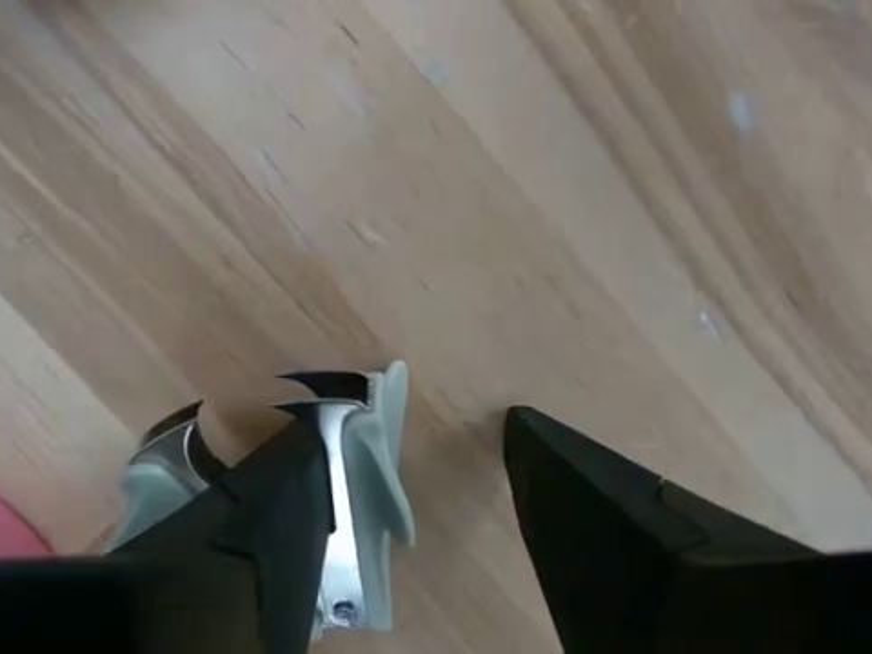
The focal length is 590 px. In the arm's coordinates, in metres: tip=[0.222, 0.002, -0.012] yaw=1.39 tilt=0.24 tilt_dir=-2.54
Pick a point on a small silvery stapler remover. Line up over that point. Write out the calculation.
Small silvery stapler remover: pixel (376, 453)
Going straight down, the gripper lands at: (430, 421)
Error right in the image ~ -0.008 m
Error up in the image ~ -0.001 m
Image right, in the arm's axes = (cos(yaw), sin(yaw)) = (cos(1.39), sin(1.39)) = (0.180, 0.984)
Image up, in the arm's axes = (-sin(yaw), cos(yaw)) = (-0.984, 0.180)
Move = error right * image right + error up * image up = -0.008 * (0.180, 0.984) + (-0.001) * (-0.984, 0.180) = (0.000, -0.008) m
New position = tip + move = (0.222, 0.002) + (0.000, -0.008) = (0.222, -0.006) m
Distance to move = sqrt(0.000**2 + (-0.008)**2) = 0.008 m
Lined up before the move (within 0.02 m)? 0.008 < 0.02, so yes
